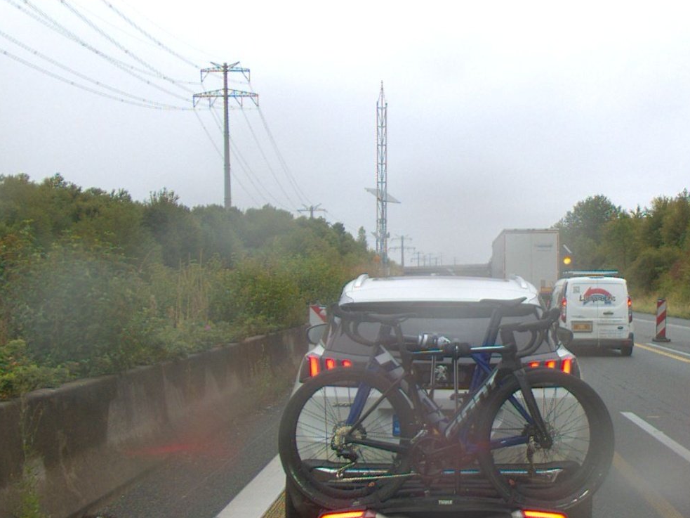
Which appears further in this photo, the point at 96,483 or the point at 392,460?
the point at 96,483

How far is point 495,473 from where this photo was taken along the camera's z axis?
5441 mm

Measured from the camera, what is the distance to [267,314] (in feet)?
58.2

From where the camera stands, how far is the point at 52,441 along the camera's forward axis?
7.45 m

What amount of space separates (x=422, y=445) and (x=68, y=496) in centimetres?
298

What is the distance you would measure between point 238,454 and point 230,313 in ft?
22.5

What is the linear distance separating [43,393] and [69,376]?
0.92m

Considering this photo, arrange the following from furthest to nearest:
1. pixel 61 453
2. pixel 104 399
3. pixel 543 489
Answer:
1. pixel 104 399
2. pixel 61 453
3. pixel 543 489

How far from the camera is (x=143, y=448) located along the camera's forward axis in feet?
30.4

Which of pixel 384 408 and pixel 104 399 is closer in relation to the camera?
pixel 384 408

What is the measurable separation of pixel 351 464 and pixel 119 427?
339cm

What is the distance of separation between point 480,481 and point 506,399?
16.0 inches

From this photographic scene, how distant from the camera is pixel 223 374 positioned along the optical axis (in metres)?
12.9

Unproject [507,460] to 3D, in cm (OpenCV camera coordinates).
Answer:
(88, 105, 609)

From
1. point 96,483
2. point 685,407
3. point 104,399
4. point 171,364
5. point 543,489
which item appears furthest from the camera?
point 685,407

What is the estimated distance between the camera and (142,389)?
379 inches

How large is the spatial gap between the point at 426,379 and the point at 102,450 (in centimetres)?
328

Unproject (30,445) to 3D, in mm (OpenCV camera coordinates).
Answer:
(-1826, 1044, 6839)

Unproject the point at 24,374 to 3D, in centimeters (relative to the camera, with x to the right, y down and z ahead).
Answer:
(-198, 69, 729)

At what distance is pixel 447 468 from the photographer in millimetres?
5462

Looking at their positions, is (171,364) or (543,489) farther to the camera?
(171,364)

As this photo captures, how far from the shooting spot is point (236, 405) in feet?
43.3

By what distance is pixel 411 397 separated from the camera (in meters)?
6.06
